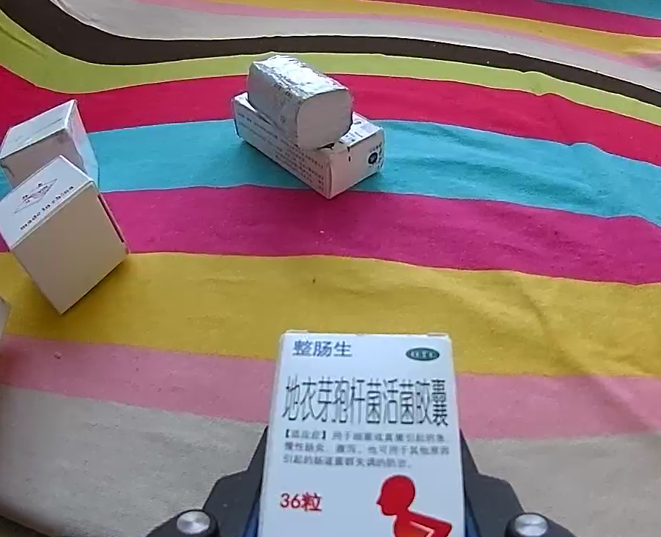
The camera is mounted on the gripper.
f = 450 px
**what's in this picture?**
a gripper holds a white box with chinese text over a striped cloth where a few other small packages are sitting.

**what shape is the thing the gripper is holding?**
it's a rectangular box with flat sides.

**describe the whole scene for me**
a colorful striped cloth covers the surface, with a couple of small white boxes on the left and a silvery wrapped package resting on another box near the top middle. at the bottom, a dark gripper is holding a white box with chinese writing and a red figure on it.

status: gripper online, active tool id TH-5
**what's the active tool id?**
it's TH-5

**How much distance lies between the medicine box at (366, 481) and the spot at (216, 398), point to point? Roughly is fine. Tell me briefly.**
Around 7 centimeters, point to point.

